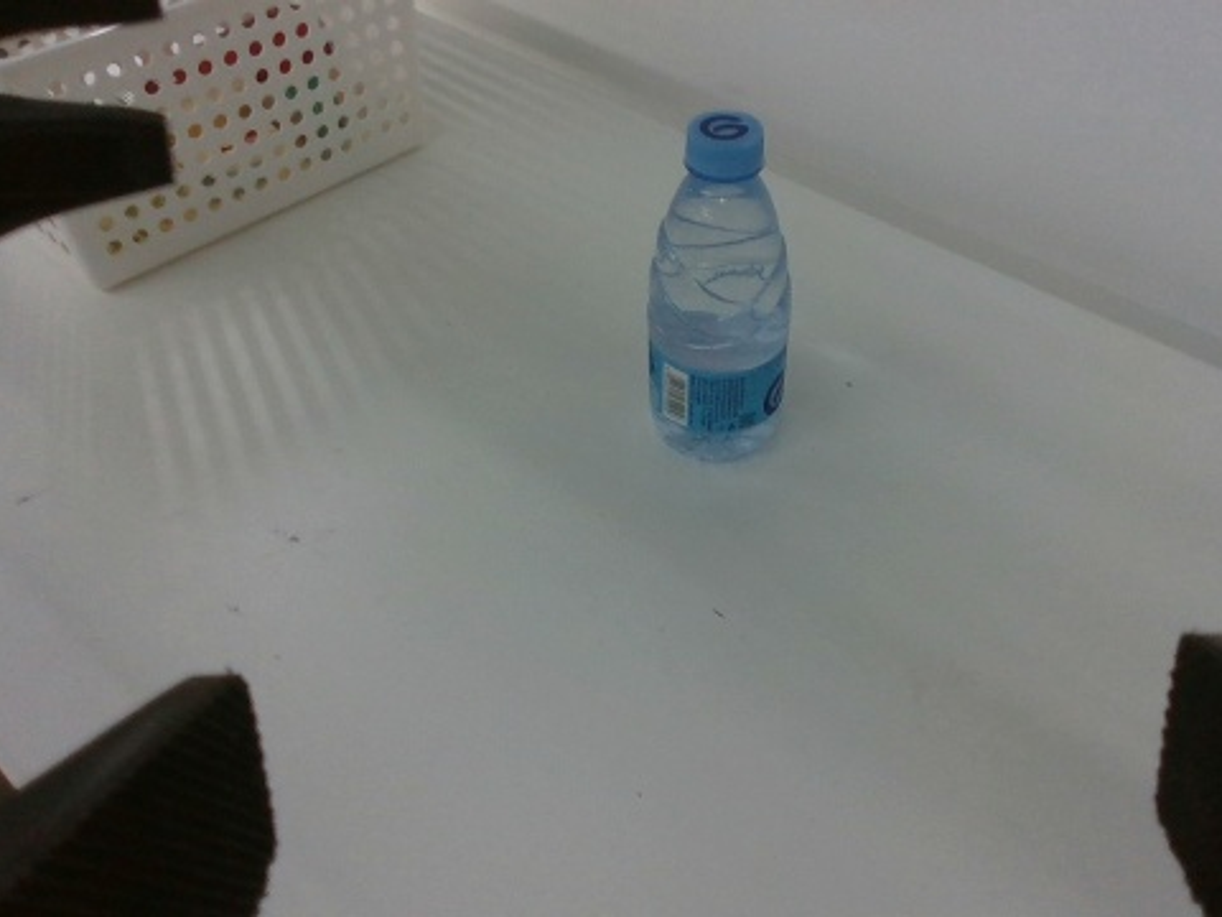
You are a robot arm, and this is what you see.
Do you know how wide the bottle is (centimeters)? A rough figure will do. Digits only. 6
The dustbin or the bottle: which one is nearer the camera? bottle
